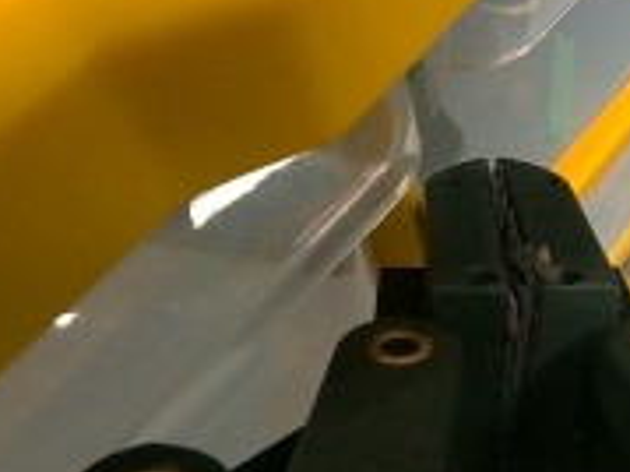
Prompt: how far away is the point at (x=100, y=33) from the camera in this shot
Use a full sentence.
Response: The depth at the point at (x=100, y=33) is 37 mm.

Prompt: Work out how far the point at (x=100, y=33) is from the point at (x=96, y=174). Use a full sentence.
Response: A string stretched from the point at (x=100, y=33) to the point at (x=96, y=174) would measure 8 mm.

Prompt: I'm wondering how far the point at (x=582, y=452) is from the point at (x=607, y=135). Use a full sentence.
Response: Going straight from the point at (x=607, y=135) to the point at (x=582, y=452) covers 72 mm.

Prompt: Please report the distance between the lens and the point at (x=550, y=329). Use a full sentence.
Response: The point at (x=550, y=329) appears at a camera distance of 78 mm.

Prompt: Need depth of the point at (x=265, y=89) from the camera. Use a full sentence.
Response: Relative to the camera, the point at (x=265, y=89) sits at a depth of 43 mm.

